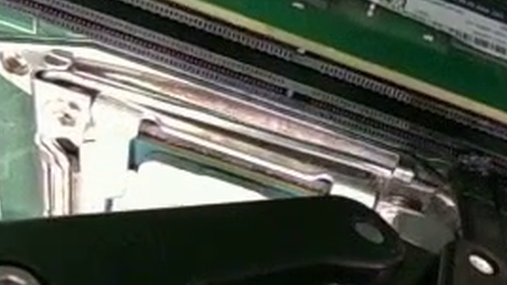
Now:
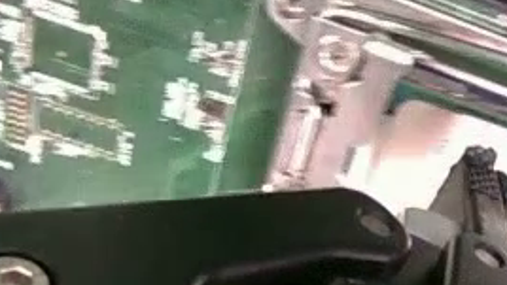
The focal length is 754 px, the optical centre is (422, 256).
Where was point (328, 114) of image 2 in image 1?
[74, 167]
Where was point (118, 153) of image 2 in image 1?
out of view
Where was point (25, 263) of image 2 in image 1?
on the gripper
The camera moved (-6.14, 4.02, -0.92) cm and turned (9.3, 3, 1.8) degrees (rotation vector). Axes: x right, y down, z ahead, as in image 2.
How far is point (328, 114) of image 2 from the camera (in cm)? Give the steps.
Match in image 1: (74, 167)
Lens distortion: small
With the camera's turn undone = (74, 167) rotated by (-9.3, -3, -1.8) degrees = (26, 301)
Shift in x = 26 - 328 = -302 px
Pixels from centre = 26 - 422 = -396 px
Depth = (focal length · move right - pixels from centre · move ahead) / shift = (754 · (-6.14) - (-396) · (-0.92)) / (-302) = (-4629.56 - 364.32) / (-302) = -4993.88 / (-302) = 16.5 cm
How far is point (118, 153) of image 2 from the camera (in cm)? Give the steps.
Match in image 1: out of view, so can't triangulate
Depth by eye ≈ 18.1 cm
